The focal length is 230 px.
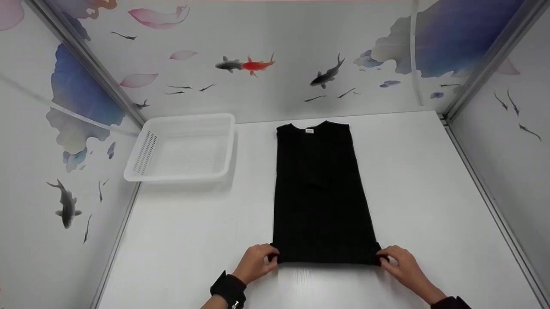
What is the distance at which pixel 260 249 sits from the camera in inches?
21.47

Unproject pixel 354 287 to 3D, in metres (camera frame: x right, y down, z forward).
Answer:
(0.213, 0.341, 0.581)

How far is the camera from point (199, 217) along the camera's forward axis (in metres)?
0.73

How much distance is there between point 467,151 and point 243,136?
833 millimetres

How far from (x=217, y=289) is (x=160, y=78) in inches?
26.48

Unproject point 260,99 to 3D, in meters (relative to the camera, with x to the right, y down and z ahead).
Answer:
(-0.040, -0.200, 0.841)

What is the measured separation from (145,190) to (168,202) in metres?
0.12

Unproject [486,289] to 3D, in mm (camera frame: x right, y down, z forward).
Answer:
(513, 322, 544)

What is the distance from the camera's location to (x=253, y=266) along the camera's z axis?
52.6 centimetres

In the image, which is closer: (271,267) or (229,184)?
(271,267)

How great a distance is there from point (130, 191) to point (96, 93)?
14.25 inches

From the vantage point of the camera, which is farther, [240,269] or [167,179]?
[167,179]

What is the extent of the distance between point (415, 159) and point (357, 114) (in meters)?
0.25

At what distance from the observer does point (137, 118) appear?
87.0cm

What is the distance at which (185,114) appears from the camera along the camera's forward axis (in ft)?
2.87

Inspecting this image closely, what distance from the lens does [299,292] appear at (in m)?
0.58

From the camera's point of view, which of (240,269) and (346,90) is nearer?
(240,269)

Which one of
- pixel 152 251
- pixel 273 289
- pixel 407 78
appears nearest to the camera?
pixel 273 289

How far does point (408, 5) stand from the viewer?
58.5cm

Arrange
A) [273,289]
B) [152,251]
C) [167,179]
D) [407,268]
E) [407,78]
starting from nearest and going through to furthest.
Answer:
[407,268] < [273,289] < [152,251] < [407,78] < [167,179]

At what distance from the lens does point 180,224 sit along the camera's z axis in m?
0.73

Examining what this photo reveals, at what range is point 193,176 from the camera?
0.83 m

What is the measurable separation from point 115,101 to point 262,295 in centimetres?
78.3
